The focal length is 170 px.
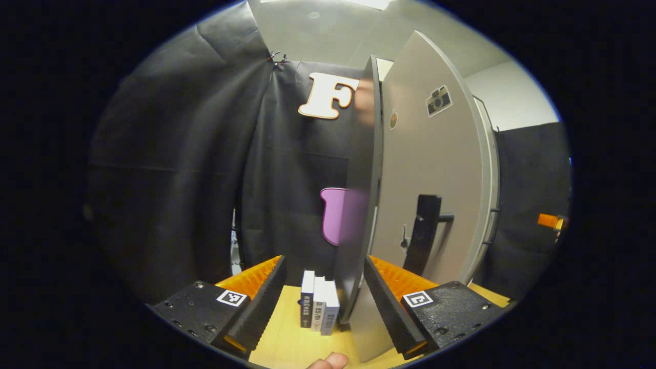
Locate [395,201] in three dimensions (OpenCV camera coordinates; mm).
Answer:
(122, 28, 275)

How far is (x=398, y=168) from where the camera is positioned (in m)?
0.275

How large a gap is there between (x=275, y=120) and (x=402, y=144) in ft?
1.876

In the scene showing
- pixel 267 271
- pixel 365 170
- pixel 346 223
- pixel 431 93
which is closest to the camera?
pixel 267 271

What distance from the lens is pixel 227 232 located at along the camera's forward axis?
0.485 m

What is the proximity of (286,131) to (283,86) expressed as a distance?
293 millimetres

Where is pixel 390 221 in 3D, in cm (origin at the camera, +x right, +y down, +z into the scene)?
(11.7, 7.2, 28.1)

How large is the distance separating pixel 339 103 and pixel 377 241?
0.653m

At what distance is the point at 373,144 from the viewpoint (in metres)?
0.336

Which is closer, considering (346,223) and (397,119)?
(397,119)

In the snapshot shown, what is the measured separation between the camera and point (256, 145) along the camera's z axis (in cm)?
59.6

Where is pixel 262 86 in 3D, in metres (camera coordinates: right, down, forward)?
(-0.287, -0.508, 0.558)

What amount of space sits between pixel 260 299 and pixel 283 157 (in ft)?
2.098

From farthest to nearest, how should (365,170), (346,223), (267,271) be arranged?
(346,223)
(365,170)
(267,271)

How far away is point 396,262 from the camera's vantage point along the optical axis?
0.230 m

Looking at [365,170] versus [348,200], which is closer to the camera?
[365,170]

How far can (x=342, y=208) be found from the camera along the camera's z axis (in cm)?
66.4

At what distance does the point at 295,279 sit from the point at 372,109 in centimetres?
81.5

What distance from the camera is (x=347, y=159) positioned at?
0.674m

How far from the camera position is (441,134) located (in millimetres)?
161

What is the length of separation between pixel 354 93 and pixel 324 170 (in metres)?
0.432

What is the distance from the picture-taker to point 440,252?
139mm

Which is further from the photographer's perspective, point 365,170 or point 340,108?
point 340,108
